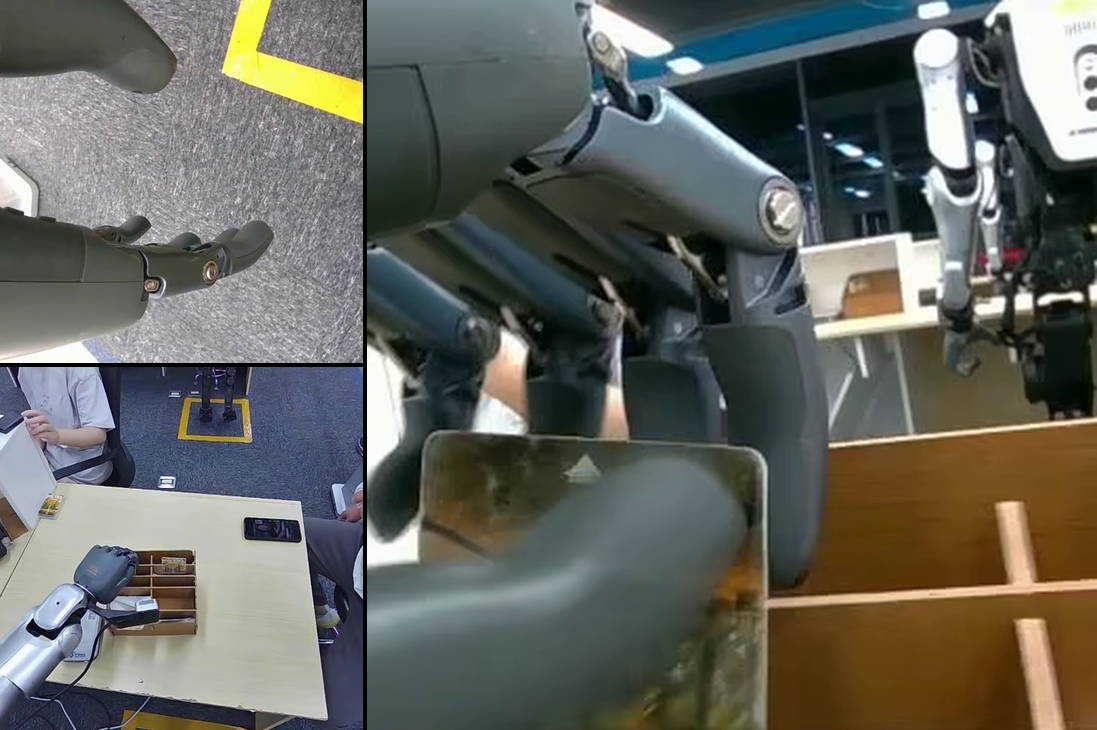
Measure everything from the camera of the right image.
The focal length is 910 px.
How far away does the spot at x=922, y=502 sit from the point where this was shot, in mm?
162 mm.
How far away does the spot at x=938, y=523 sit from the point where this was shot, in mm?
162 mm.
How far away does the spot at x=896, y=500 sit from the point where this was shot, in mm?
163 mm.
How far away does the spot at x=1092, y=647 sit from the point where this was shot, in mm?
130 mm.
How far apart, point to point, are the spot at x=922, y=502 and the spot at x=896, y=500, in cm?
0.4 cm.
